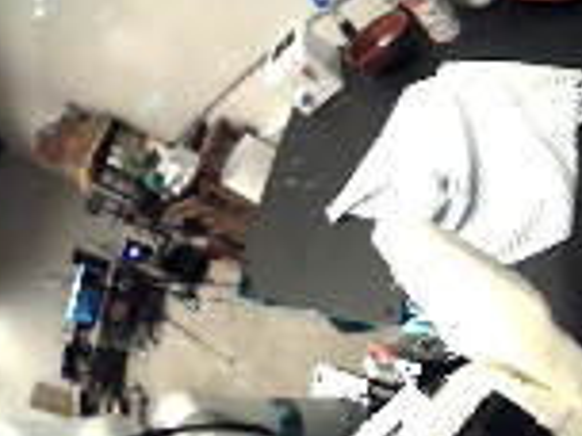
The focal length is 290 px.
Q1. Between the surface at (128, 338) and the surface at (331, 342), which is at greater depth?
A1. the surface at (128, 338)

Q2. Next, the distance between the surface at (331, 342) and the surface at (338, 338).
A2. 0.06 m

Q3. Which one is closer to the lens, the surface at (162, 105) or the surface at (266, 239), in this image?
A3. the surface at (266, 239)

